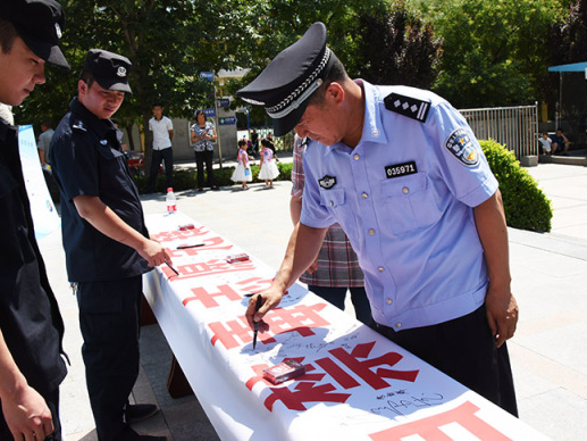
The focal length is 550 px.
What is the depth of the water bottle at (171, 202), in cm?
514.1
